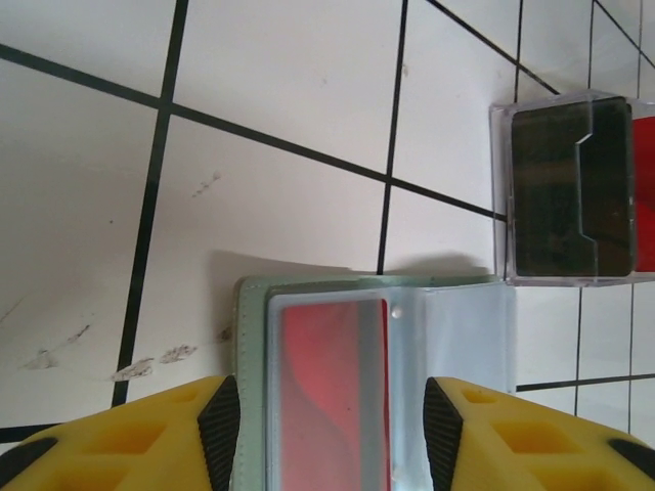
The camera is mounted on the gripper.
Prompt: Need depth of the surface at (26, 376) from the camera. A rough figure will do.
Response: 4 in.

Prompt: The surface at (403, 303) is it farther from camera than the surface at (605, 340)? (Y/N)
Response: N.

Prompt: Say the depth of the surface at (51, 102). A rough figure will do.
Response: 4 in.

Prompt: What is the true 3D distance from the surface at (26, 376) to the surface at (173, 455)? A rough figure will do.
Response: 3 in.

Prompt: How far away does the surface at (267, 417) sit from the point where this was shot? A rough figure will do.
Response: 6 in.

